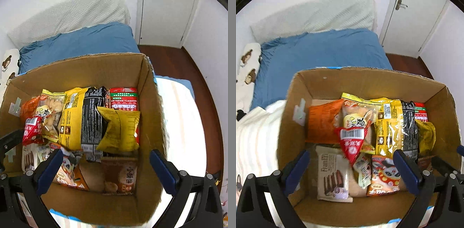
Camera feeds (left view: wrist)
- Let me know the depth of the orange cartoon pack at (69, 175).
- About 16.7cm.
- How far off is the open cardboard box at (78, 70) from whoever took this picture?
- Maybe 18.8cm.
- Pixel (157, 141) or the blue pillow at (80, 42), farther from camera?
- That's the blue pillow at (80, 42).
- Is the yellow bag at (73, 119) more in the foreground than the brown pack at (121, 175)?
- nope
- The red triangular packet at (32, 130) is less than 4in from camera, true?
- nope
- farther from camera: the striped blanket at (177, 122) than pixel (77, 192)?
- yep
